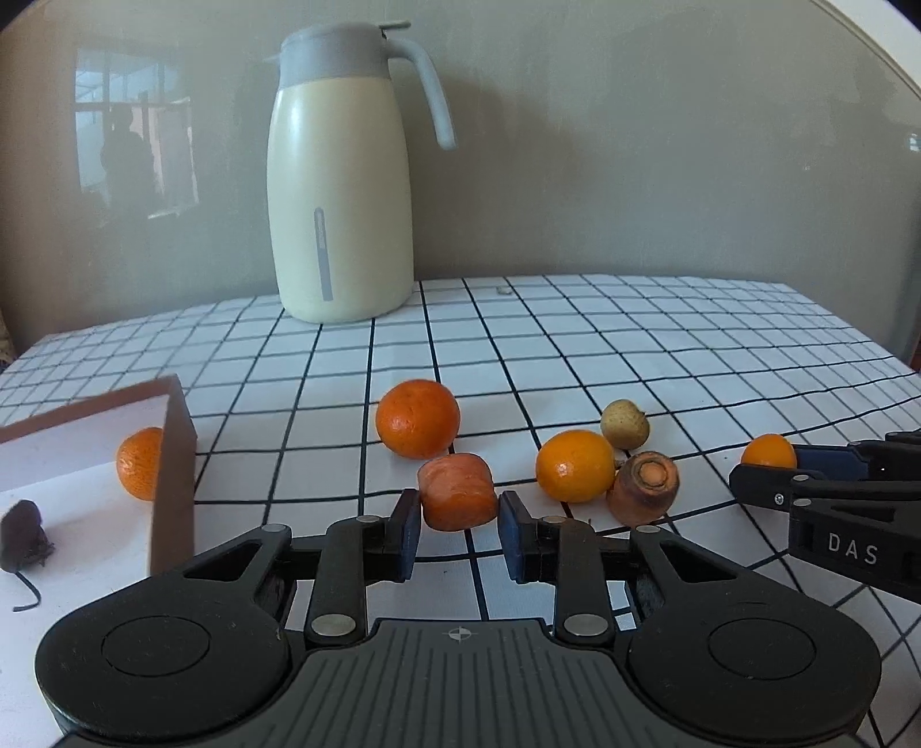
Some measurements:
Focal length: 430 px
(1) Tell me if the small round orange tangerine @ (574, 466) would slide into a 0.06 m opening without touching the sides. Return a boolean.
Solution: True
(2) How far does the camera sit from the cream thermos jug @ (340, 211)?
Solution: Roughly 0.319 m.
(3) Any idea how far the black grid @ (724, 362) is from the small round orange tangerine @ (574, 466)?
Solution: Roughly 0.231 m.
